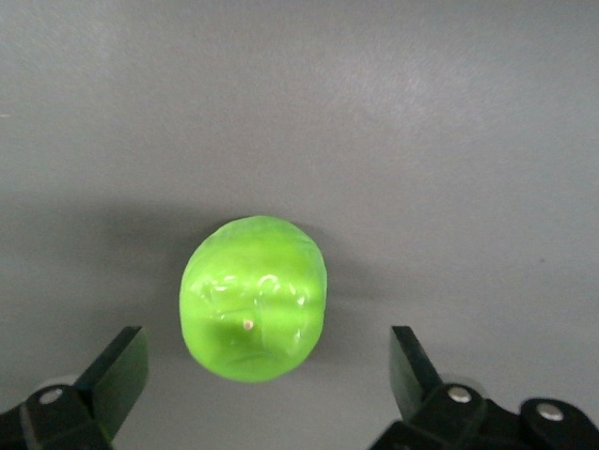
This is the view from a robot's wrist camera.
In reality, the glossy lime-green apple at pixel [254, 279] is 65 mm wide.
